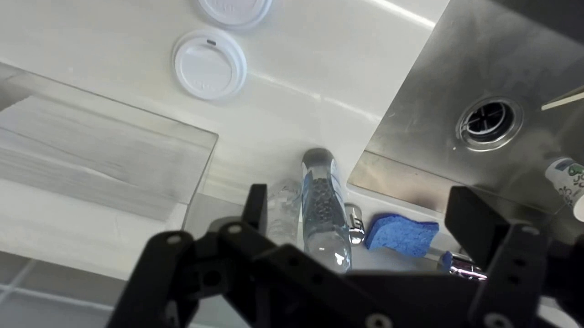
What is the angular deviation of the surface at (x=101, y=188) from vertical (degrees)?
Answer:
roughly 8°
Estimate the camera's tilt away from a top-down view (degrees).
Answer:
roughly 33°
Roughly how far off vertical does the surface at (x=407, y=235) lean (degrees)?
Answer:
roughly 85°
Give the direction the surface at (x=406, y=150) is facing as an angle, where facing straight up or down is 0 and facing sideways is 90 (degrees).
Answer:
roughly 4°
